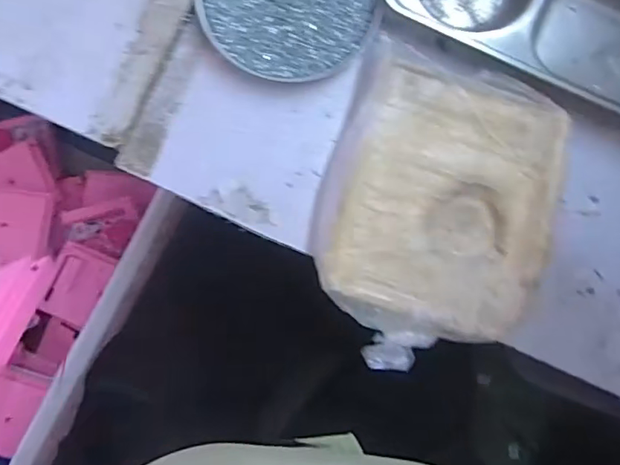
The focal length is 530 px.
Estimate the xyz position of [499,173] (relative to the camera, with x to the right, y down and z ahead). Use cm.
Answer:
(14.0, -4.5, 39.1)

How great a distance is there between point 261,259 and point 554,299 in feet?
0.78

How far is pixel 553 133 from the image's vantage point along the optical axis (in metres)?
0.38

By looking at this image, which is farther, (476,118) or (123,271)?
(123,271)

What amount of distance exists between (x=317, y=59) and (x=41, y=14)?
21.4 cm

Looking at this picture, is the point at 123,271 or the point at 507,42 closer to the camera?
the point at 507,42

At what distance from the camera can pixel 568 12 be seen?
1.366 ft

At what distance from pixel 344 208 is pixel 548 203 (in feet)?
0.48

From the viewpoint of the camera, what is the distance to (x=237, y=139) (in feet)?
1.33

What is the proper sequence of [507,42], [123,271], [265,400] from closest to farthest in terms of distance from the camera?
1. [507,42]
2. [265,400]
3. [123,271]

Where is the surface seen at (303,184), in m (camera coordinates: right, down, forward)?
(-0.005, -0.039, 0.410)

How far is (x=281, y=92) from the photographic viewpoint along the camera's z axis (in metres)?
0.41

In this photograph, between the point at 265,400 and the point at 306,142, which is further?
the point at 265,400

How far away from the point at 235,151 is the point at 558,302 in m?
0.28

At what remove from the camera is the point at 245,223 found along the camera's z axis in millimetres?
410

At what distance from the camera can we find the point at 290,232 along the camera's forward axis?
0.41 metres

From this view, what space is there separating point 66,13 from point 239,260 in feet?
0.80

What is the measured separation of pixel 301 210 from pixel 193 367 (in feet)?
0.55

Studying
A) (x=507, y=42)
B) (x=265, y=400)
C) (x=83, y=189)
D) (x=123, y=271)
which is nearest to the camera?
(x=507, y=42)

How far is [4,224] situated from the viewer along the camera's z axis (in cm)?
94.4

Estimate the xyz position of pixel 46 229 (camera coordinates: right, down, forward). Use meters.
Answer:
(-0.465, -0.011, 0.953)

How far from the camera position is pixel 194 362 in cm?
46.9

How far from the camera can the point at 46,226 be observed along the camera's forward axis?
953 mm
